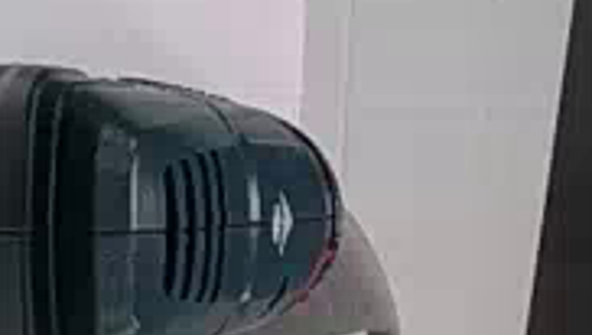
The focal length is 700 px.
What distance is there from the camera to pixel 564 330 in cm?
130.8

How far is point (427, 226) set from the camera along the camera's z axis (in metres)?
1.140

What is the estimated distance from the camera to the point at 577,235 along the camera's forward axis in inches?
50.02

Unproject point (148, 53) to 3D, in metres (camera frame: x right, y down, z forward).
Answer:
(-0.090, -0.068, 0.420)

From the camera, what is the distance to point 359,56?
1060 mm

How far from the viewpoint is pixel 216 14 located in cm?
42.7

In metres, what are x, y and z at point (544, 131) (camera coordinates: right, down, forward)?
(0.389, -0.054, 1.169)

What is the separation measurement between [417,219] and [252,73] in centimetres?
74.1

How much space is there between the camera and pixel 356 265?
0.355 m

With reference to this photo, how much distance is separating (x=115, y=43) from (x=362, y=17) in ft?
2.245

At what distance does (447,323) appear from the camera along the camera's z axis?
1.184m

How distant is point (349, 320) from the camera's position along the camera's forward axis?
0.359 m

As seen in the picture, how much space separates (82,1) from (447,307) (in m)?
0.918

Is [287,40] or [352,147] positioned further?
[352,147]

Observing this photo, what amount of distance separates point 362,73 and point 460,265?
1.174ft

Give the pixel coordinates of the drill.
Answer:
(196, 213)
